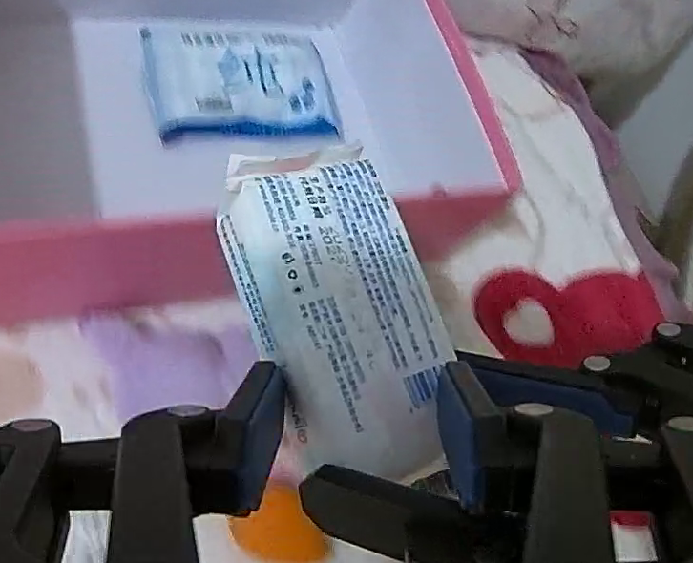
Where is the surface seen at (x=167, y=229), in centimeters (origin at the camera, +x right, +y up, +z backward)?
(-7.3, 2.1, -28.5)

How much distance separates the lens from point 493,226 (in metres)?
0.51

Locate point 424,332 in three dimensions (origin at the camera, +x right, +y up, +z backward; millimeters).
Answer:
(17, -11, -154)

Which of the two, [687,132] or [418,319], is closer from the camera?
[418,319]

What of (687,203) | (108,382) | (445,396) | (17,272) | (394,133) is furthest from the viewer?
(687,203)

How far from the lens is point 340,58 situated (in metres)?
0.51

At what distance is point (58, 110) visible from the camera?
15.46 inches

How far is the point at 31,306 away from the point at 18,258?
0.06 m

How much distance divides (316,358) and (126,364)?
0.727 ft

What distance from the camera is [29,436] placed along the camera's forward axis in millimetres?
92

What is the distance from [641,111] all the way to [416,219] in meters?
0.82

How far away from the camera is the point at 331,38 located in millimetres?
512

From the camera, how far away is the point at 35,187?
365 millimetres

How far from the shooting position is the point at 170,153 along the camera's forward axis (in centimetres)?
41.0

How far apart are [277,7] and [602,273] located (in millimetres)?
315

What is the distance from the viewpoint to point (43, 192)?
0.37 m

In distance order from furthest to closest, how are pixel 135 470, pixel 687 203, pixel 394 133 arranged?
pixel 687 203
pixel 394 133
pixel 135 470

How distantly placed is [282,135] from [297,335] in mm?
323

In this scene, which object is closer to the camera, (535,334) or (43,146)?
(43,146)

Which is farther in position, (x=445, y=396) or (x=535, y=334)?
(x=535, y=334)

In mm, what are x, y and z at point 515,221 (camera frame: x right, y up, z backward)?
(124, 43, -516)

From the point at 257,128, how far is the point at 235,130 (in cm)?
1.5

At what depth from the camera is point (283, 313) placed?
0.483 ft
